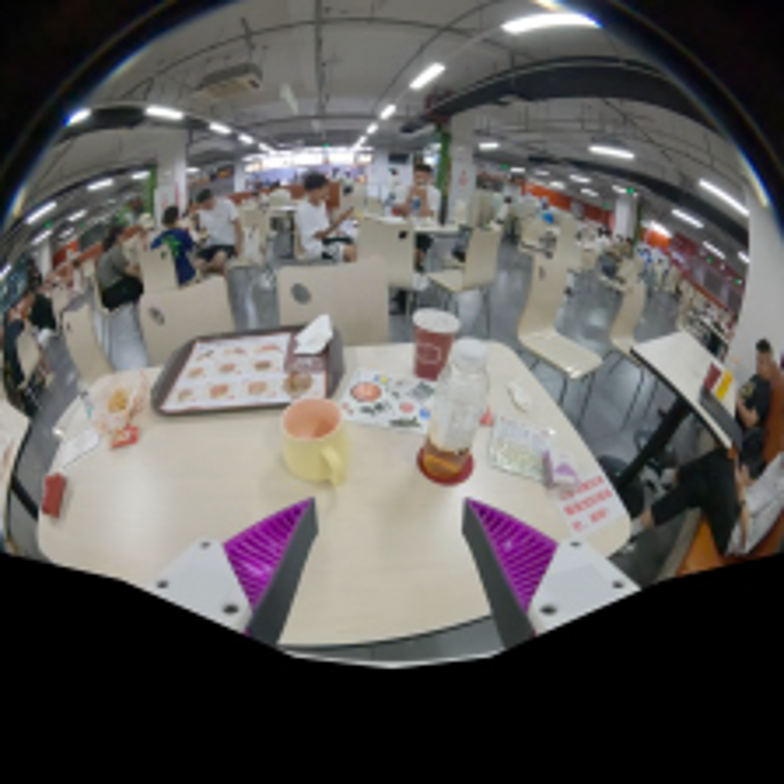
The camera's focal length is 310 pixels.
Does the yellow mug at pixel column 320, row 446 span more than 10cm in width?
nope

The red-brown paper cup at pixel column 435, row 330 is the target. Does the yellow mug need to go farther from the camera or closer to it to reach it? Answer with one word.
farther

